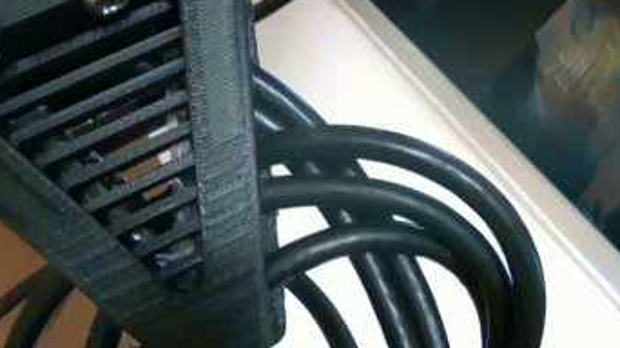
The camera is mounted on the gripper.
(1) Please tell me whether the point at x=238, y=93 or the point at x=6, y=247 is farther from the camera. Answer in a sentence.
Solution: Given the point at x=238, y=93 and the point at x=6, y=247, the farther one from the lens is the point at x=6, y=247.
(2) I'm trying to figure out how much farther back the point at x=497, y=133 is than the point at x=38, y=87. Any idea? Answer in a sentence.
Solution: The depth gap between the point at x=38, y=87 and the farther point at x=497, y=133 is 21.0 inches.
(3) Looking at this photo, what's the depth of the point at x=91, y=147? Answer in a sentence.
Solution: As far as I can tell, the point at x=91, y=147 is 3.5 inches from the camera.
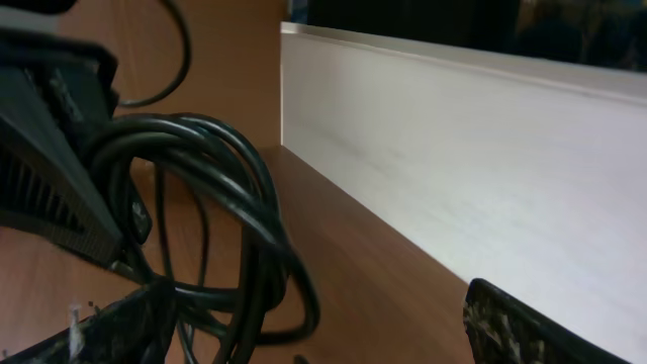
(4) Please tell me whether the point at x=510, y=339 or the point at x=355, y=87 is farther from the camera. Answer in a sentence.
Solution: Given the point at x=510, y=339 and the point at x=355, y=87, the farther one from the lens is the point at x=355, y=87.
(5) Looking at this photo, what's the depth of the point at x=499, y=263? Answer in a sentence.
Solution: As far as I can tell, the point at x=499, y=263 is 21.6 inches from the camera.
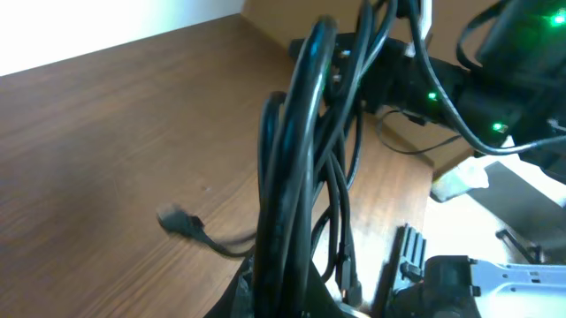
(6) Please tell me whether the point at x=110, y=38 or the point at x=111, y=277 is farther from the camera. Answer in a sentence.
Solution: Given the point at x=110, y=38 and the point at x=111, y=277, the farther one from the lens is the point at x=110, y=38.
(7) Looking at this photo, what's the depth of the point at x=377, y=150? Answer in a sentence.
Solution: As far as I can tell, the point at x=377, y=150 is 31.8 inches from the camera.
